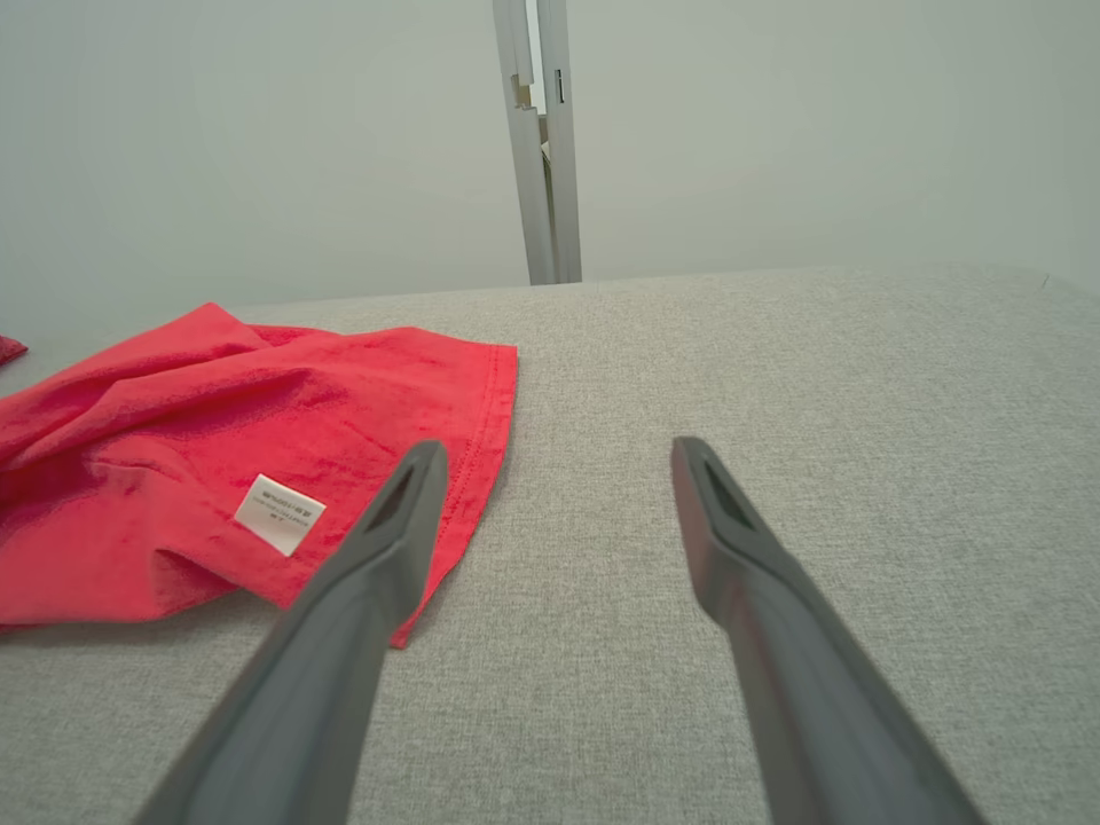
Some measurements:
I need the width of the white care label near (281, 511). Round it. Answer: About 3 centimetres, judging by the image.
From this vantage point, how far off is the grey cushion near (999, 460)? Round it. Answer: Close to 26 centimetres.
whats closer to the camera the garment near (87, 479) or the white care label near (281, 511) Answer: Looks like the white care label.
